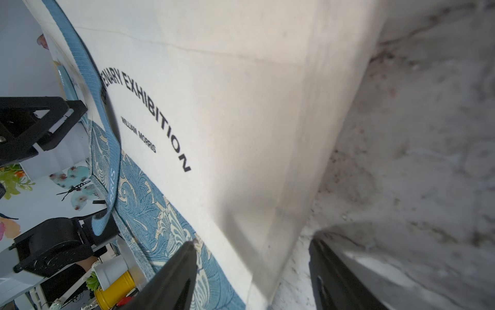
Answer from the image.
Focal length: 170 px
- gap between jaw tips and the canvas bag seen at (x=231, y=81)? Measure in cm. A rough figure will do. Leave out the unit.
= 8
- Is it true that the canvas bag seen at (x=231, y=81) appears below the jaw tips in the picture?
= no
